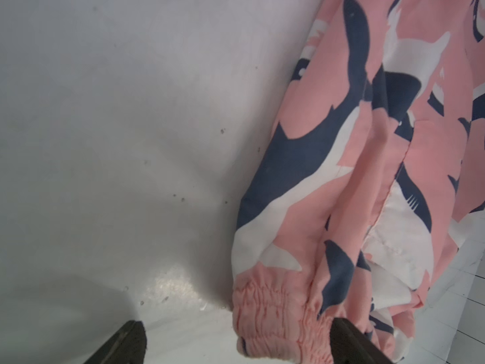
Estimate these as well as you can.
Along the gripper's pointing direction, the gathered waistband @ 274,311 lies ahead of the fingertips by 9 mm.
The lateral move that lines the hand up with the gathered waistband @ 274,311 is 23 mm right.
